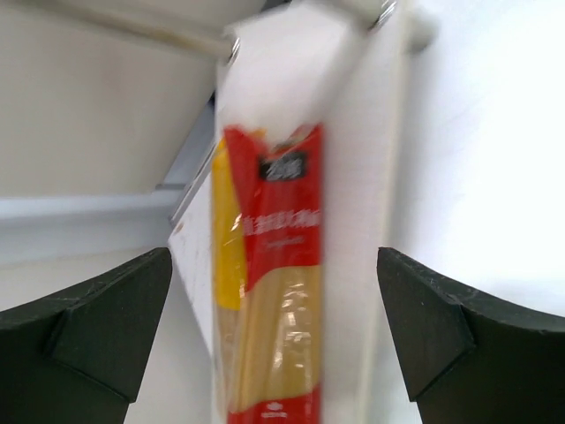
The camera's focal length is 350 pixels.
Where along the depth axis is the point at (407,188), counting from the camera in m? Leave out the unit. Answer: 0.29
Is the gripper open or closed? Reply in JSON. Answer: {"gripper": "open"}
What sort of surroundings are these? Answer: Pale, plain panels and surfaces
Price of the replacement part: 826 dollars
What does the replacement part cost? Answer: The replacement part costs 826 dollars.
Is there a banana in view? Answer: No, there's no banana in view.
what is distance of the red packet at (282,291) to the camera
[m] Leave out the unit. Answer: 0.26
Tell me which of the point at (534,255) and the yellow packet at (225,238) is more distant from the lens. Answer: yellow packet at (225,238)
